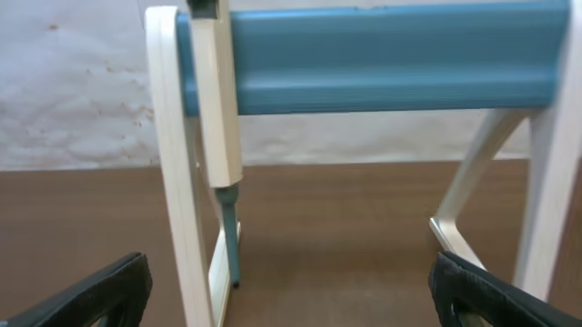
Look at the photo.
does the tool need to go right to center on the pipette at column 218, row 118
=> No
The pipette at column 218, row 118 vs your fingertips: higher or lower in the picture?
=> Higher
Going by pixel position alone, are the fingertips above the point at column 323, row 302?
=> Yes
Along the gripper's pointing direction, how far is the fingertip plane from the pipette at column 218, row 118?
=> Approximately 10.9 cm
